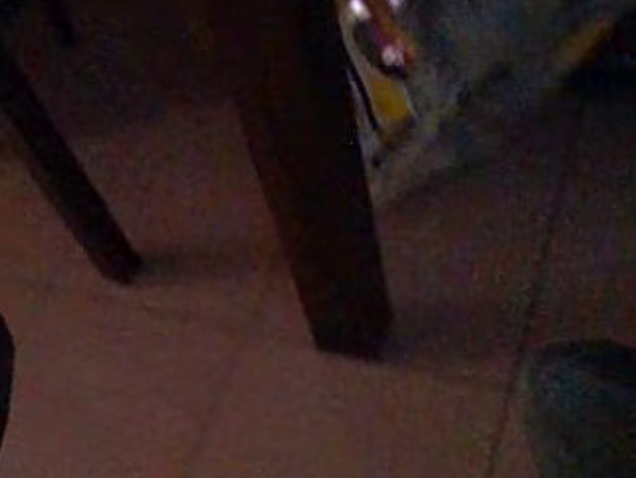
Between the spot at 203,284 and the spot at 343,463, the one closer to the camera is the spot at 343,463.
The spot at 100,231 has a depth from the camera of 35.9 inches.
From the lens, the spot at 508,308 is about 33.1 inches away.
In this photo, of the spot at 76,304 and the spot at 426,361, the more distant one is the spot at 76,304.
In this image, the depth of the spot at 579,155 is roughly 36.3 inches.
